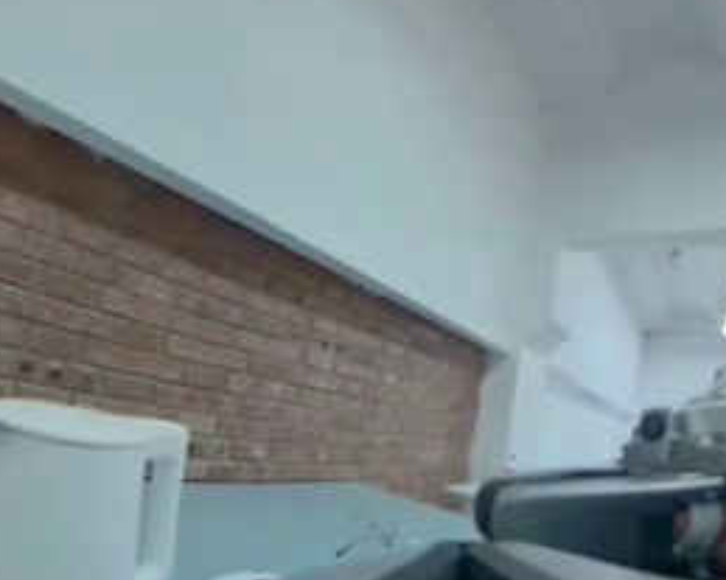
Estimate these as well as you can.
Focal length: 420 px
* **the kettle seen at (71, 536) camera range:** 24.5 cm.
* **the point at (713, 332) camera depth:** 443.0 cm.
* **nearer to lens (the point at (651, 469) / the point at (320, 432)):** The point at (651, 469).
